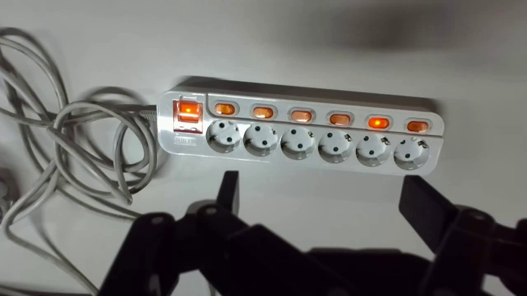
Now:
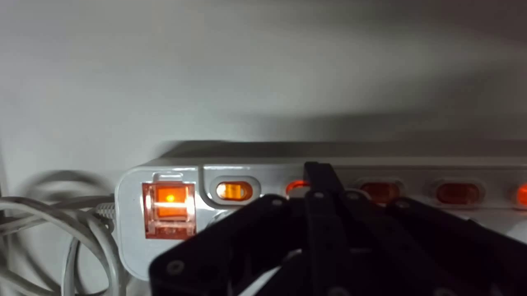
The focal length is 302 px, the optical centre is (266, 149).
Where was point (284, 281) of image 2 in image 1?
on the gripper
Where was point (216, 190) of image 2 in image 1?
[214, 107]
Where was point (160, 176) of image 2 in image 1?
[183, 97]
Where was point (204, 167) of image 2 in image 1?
[208, 94]
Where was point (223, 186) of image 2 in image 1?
[218, 106]
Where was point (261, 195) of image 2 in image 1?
[239, 112]
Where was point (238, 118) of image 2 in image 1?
[227, 64]
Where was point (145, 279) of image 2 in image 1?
on the gripper
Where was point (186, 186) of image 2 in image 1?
[198, 104]
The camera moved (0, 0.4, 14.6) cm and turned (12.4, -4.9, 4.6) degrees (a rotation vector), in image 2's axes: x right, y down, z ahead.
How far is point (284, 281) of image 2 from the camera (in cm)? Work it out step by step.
Match in image 1: it moves with the camera, so can't triangulate
Depth: about 8.4 cm
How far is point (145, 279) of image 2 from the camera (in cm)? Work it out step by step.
Match in image 1: it moves with the camera, so can't triangulate
Depth: about 7.9 cm
